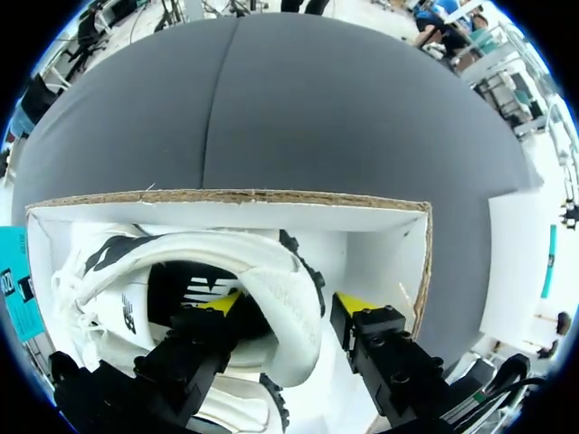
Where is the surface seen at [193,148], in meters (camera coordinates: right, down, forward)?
(-0.097, -0.073, 0.161)

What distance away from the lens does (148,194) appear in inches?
2.48

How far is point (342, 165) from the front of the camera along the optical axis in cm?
17.8

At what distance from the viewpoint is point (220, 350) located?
6.6 cm

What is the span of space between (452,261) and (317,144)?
9.76 inches

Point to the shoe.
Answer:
[289, 307]

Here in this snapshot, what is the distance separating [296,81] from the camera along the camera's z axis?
17.5 cm

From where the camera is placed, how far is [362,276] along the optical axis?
0.138m

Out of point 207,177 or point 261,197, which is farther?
point 207,177

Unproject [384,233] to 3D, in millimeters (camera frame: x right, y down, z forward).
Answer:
(60, 7, 113)

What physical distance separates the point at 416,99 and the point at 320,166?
209 mm

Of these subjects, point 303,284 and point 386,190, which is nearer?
point 303,284

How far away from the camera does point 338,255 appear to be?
170 millimetres

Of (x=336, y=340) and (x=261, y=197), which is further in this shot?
(x=336, y=340)

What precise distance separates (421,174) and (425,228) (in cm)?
16.1

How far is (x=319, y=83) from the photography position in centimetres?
17.8

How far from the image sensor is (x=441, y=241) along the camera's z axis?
0.195m

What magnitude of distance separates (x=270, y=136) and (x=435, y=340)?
37.2cm
